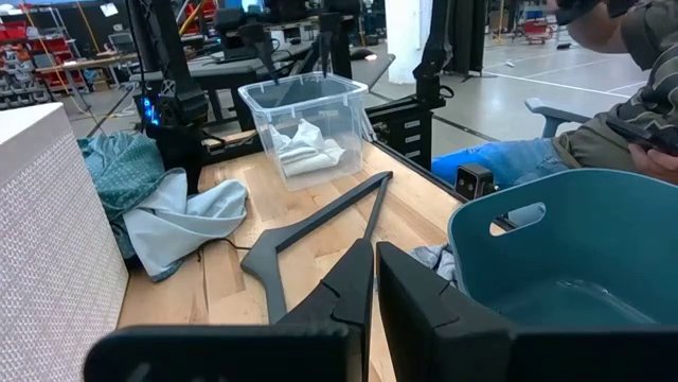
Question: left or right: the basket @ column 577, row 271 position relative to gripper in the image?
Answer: Right

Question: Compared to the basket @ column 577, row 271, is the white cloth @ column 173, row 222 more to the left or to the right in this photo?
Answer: Left

